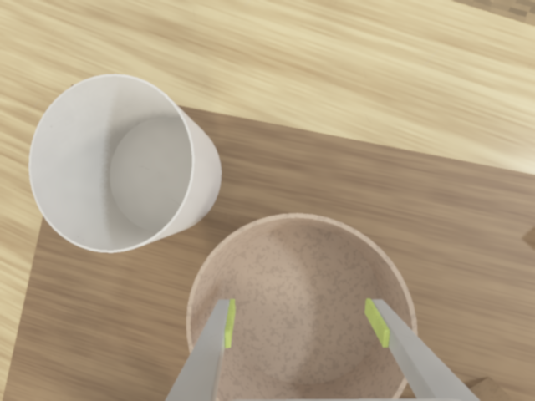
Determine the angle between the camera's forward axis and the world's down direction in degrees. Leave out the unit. 8
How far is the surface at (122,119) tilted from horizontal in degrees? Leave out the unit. 86
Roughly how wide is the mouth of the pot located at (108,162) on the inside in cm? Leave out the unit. 10.6
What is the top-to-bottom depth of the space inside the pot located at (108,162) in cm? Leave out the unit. 7.4
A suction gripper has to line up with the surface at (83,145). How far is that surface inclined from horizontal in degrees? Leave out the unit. 86
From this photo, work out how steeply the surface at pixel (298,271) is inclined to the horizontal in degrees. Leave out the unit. 0
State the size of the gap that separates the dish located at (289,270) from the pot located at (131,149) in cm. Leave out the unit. 2.8
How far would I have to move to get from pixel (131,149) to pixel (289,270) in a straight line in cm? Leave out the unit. 16.4
